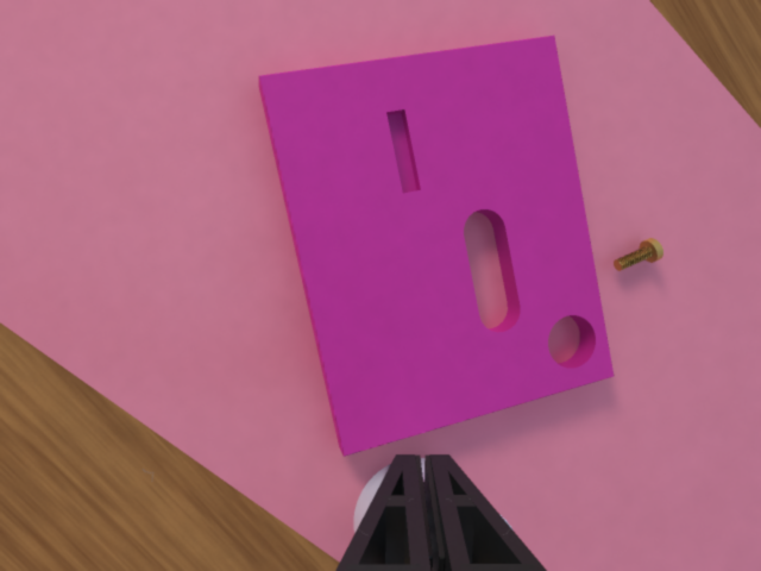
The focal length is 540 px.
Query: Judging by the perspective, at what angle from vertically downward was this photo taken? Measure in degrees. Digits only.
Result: 13
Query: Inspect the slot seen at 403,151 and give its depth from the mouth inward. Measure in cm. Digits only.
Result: 0.5
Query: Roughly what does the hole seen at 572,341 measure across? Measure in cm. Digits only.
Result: 2.4
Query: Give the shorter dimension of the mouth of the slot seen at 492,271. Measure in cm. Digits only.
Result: 2.0
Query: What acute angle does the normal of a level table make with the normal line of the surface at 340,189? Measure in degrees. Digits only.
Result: 0
